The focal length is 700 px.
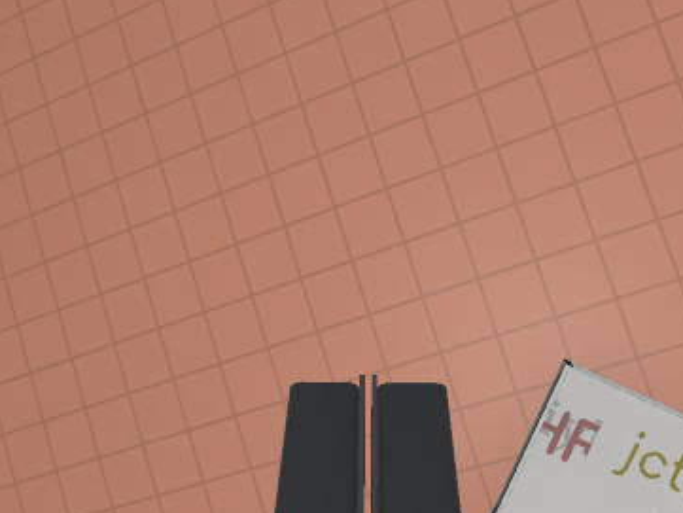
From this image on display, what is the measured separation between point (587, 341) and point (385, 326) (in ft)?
0.191

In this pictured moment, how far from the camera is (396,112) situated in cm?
21.2

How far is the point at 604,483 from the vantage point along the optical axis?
0.178 metres

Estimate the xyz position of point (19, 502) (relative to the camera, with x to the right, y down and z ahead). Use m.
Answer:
(-0.110, 0.084, 0.243)

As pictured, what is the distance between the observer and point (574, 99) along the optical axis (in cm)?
19.8

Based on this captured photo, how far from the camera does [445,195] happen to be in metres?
0.207

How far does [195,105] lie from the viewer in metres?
0.230

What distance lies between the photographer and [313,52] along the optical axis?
21.9 cm

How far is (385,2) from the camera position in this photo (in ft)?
0.701

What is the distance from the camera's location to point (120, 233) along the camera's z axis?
23.6cm

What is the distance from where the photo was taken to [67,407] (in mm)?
239

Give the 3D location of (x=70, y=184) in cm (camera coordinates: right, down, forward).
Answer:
(-9.2, -2.4, 24.2)

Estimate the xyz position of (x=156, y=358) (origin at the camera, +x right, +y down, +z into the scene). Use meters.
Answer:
(-0.060, 0.033, 0.231)
